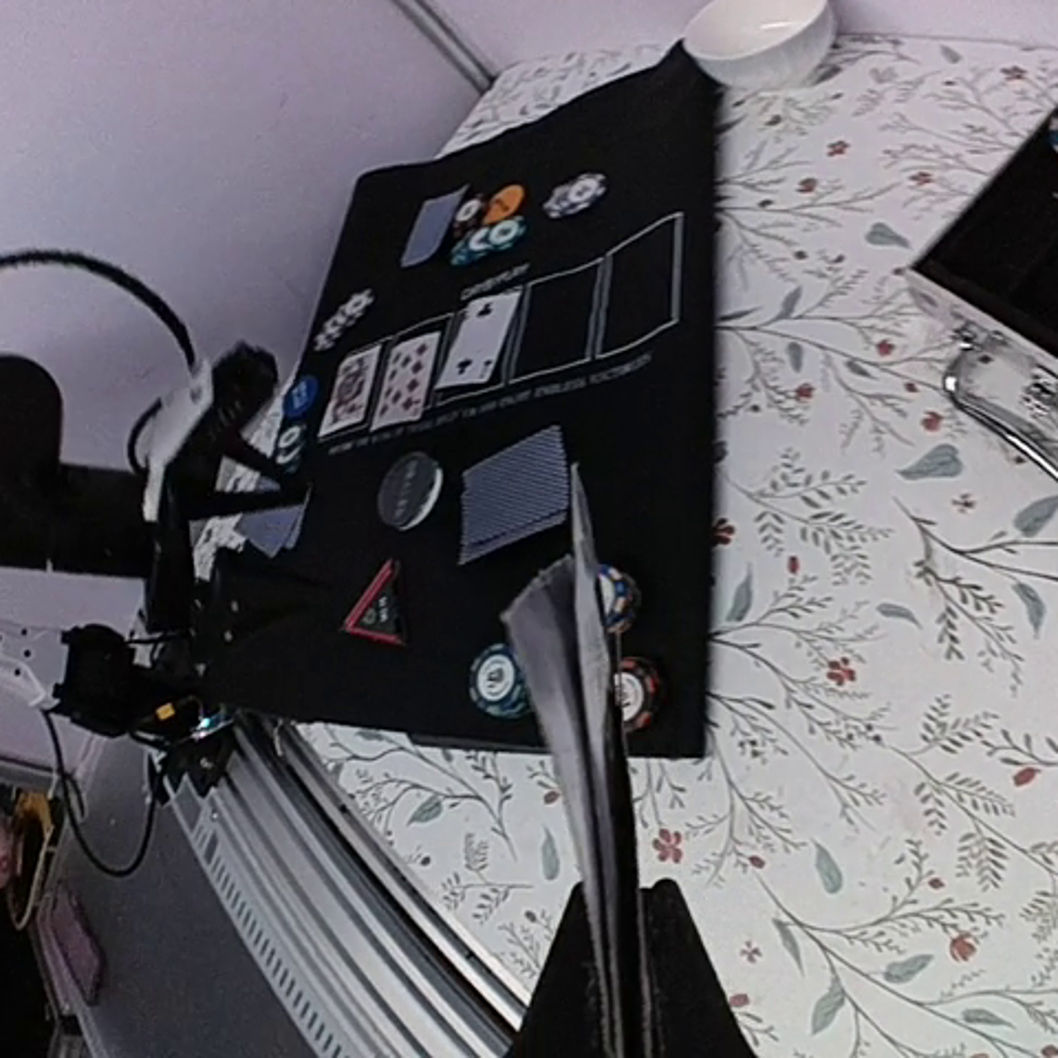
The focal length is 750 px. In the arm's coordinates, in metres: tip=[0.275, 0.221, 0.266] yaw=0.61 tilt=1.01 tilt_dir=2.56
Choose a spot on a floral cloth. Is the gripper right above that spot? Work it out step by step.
Floral cloth: pixel (999, 761)
Spot straight below the gripper: (922, 864)
Offset right in the image ≈ 0.039 m
Offset up in the image ≈ 0.041 m
Image right, in the arm's axes = (cos(yaw), sin(yaw)) = (cos(0.61), sin(0.61)) = (0.820, 0.573)
Image up, in the arm's axes = (-sin(yaw), cos(yaw)) = (-0.573, 0.820)
Move = offset right × image right + offset up × image up = 0.039 × (0.820, 0.573) + 0.041 × (-0.573, 0.820) = (0.008, 0.056) m
Goal = tip + move = (0.275, 0.221) + (0.008, 0.056) = (0.283, 0.277) m
Length of the move = √(0.008² + 0.056²) = 0.057 m
Lined up (within 0.02 m)? 0.057 ≥ 0.02, so no
